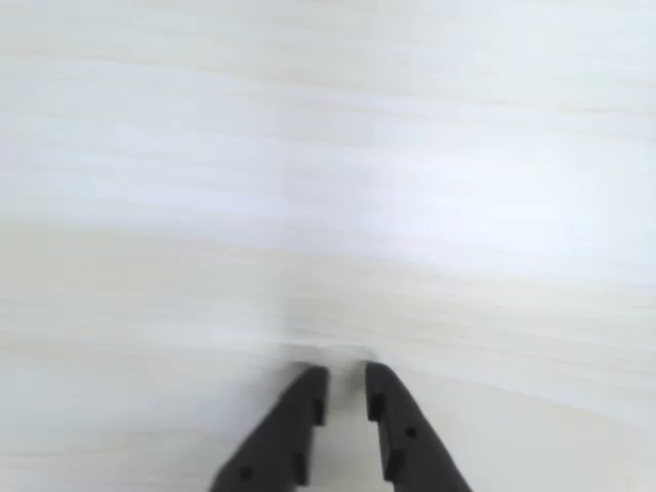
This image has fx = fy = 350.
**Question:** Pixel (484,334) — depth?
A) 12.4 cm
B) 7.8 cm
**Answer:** A

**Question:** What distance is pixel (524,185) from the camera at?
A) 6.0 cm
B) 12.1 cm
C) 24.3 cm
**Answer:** B

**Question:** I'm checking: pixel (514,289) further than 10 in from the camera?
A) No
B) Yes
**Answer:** A

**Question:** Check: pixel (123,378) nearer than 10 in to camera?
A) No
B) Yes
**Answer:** B

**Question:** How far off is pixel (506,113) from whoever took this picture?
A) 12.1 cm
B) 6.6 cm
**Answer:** A

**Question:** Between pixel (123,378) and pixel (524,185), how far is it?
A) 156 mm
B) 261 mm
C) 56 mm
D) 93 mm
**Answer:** A

